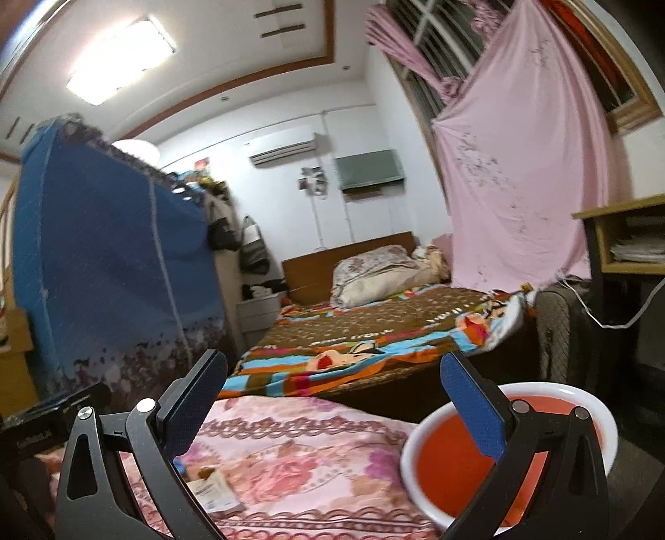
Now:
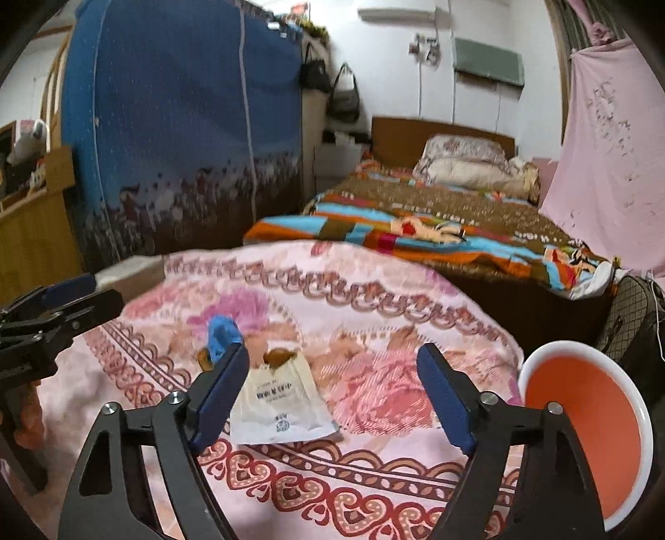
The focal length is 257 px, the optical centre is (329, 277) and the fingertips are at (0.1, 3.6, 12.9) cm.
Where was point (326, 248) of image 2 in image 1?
[234, 403]
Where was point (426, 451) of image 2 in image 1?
[295, 506]
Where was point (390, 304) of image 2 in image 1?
[277, 429]
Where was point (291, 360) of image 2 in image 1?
[213, 473]
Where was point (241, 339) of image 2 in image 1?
[184, 467]
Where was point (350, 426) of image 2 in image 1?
[251, 501]
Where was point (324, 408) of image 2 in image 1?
[234, 494]
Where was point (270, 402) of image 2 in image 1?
[203, 496]
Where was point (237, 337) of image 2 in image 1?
[181, 466]
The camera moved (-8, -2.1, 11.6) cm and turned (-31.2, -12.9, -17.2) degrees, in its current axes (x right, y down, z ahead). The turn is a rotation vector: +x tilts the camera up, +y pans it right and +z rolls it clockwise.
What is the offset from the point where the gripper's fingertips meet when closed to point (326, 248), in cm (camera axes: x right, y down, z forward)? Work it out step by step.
Match in image 1: (234, 403)
Lens distortion: too large to triangulate
Depth ≈ 30.7 cm
Right of the camera = (x - centre x) · depth / focal length = (326 - 329) · 30.7 / 257 = -0.4 cm
Down from the camera = (y - centre y) · depth / focal length = (248 - 277) · 30.7 / 257 = -3.5 cm
From the fingertips = (right, down, depth) - fingertips = (-0.4, -3.5, 30.7) - (0.1, 3.6, 12.9) = (-0.5, -7.1, 17.8) cm
Between the fingers? no
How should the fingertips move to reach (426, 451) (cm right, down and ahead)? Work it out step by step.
Match in image 1: (295, 506)
Lens distortion: too large to triangulate
Depth ≈ 11.0 cm
Right of the camera ≈ 5.4 cm
Down from the camera ≈ 9.6 cm
From the fingertips = (right, down, depth) - fingertips = (5.4, 9.6, 11.0) - (0.1, 3.6, 12.9) = (5.3, 6.0, -1.9) cm
Between the fingers? no
